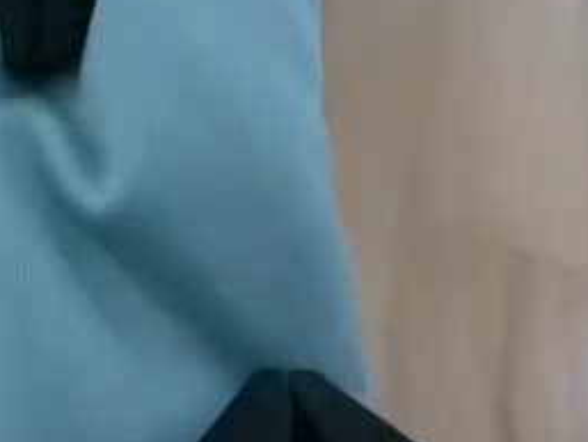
Q1. Is point (477,115) more distant from the camera than 66 millimeters?
A1. Yes

Q2. Give me the depth of point (44,227). Answer in mm.
A2. 107 millimeters

Q3. At what distance from the camera does point (298,83) appear in mm?
A3. 125 millimeters

Q4. Give me the direct distance from point (51,124) to point (289,433). Answer in mm.
A4. 61 millimeters

Q5. Tell me how far into the scene point (67,257) sits, measured from the camera. Answer in mm.
A5. 106 millimeters

Q6. Can you tell if point (289,433) is closer to the camera than point (51,124)?
A6. Yes

